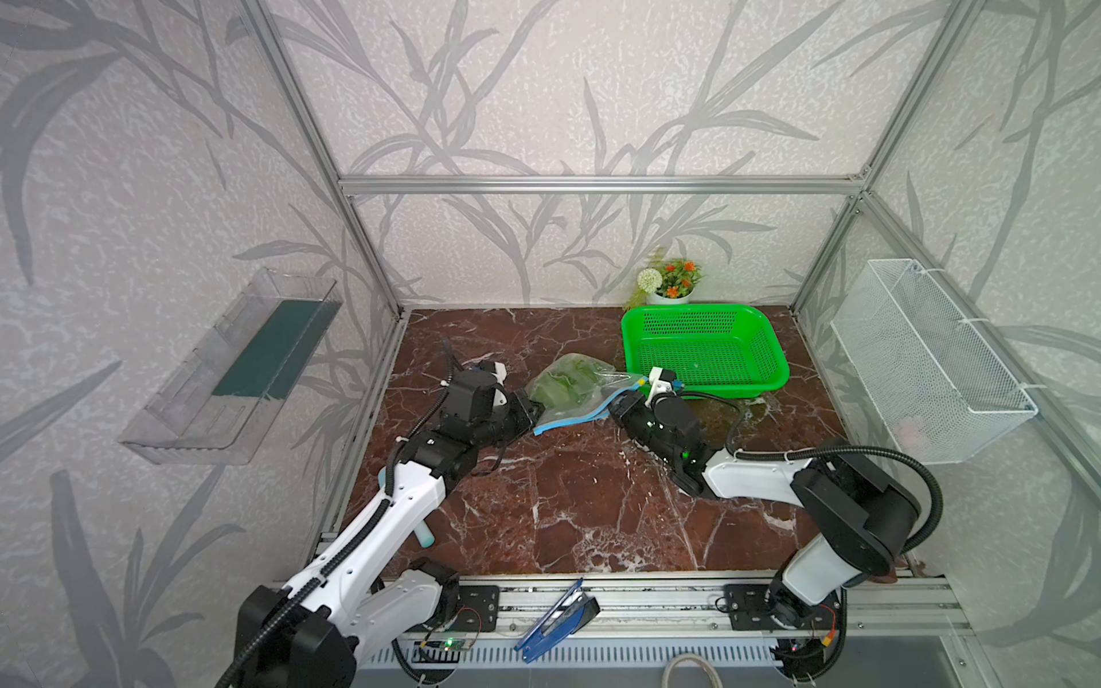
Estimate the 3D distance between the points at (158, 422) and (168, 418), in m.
0.012
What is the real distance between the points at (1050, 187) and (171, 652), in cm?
141.6
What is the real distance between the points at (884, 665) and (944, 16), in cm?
111.8
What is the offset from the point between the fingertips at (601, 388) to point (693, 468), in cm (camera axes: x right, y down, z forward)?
13.6, 10.9, -18.3
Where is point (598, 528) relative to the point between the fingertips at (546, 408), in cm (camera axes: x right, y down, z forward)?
10.0, 24.8, 5.3
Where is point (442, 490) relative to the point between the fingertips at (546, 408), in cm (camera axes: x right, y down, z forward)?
-11.4, 6.7, -25.1
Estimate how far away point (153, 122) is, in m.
0.565
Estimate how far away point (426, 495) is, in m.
0.512
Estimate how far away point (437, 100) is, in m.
0.845
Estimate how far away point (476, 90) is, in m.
0.835
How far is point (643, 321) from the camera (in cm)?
111.4
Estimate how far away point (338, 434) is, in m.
0.996
